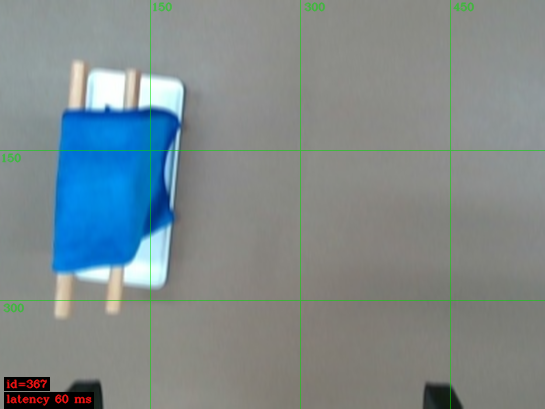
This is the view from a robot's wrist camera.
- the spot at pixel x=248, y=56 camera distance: 24.5 inches
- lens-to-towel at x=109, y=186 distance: 20.5 inches
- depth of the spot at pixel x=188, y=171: 25.2 inches
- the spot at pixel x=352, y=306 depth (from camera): 25.8 inches
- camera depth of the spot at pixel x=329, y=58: 24.4 inches
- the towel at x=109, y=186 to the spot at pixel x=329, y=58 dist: 11.2 inches
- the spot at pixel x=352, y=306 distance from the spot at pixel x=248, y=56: 12.5 inches
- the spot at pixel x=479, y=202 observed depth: 25.1 inches
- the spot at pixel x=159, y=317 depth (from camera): 26.1 inches
